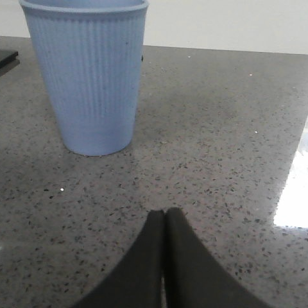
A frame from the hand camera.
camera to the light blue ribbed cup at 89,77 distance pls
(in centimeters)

Maybe 20.4 centimeters.

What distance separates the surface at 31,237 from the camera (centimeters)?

Roughly 18.0 centimeters.

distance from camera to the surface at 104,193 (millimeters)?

It's about 211 millimeters away.

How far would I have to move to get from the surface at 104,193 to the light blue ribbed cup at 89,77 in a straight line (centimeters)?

Just about 7.6 centimeters.

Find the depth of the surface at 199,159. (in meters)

The surface at 199,159 sits about 0.247 meters away.

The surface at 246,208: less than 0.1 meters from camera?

No.

